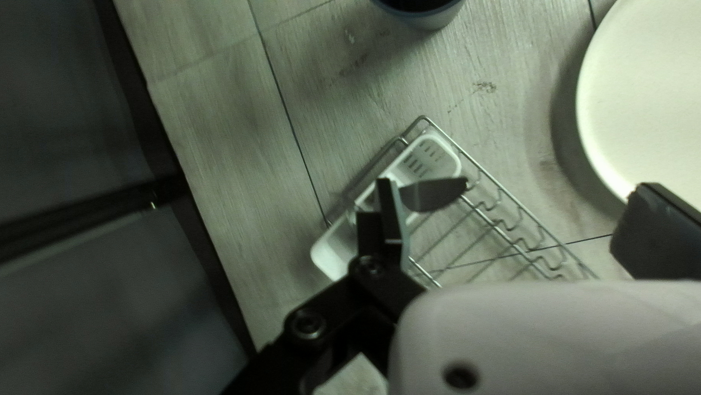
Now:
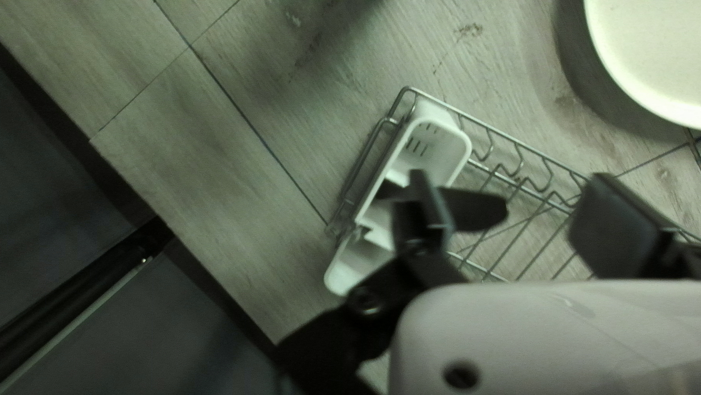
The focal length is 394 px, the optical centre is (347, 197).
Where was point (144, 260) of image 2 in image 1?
[153, 206]
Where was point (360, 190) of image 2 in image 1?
[360, 193]
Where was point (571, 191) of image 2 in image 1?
[536, 243]
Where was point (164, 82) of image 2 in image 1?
[227, 56]
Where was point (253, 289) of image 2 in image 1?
[241, 256]
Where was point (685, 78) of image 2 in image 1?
[646, 173]
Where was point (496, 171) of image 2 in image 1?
[478, 208]
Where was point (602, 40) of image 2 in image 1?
[587, 123]
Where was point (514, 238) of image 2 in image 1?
[478, 272]
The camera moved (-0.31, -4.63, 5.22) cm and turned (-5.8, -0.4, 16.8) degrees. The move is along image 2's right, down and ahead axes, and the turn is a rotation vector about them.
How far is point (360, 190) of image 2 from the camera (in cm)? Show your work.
In image 1: (360, 193)
Lens distortion: small
Corrected for the turn = (360, 193) rotated by (5.8, 0.4, -16.8) degrees = (355, 149)
Shift in y = 149 - 190 = -41 px
Pixels from centre = 149 - 197 = -48 px
Depth = (focal length × move down - pixels from centre × move ahead) / shift = (394 × (-4.63) - (-48) × 5.22) / (-41) = (-1824.22 - (-250.56)) / (-41) = -1573.66 / (-41) = 38.4 cm
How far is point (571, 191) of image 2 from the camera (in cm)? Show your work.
In image 1: (536, 243)
Lens distortion: small
Corrected for the turn = (536, 243) rotated by (5.8, 0.4, -16.8) degrees = (539, 146)
Shift in y = 146 - 191 = -45 px
Pixels from centre = 146 - 197 = -51 px
Depth = (focal length × move down - pixels from centre × move ahead) / shift = (394 × (-4.63) - (-51) × 5.22) / (-45) = (-1824.22 - (-266.22)) / (-45) = -1558 / (-45) = 34.6 cm
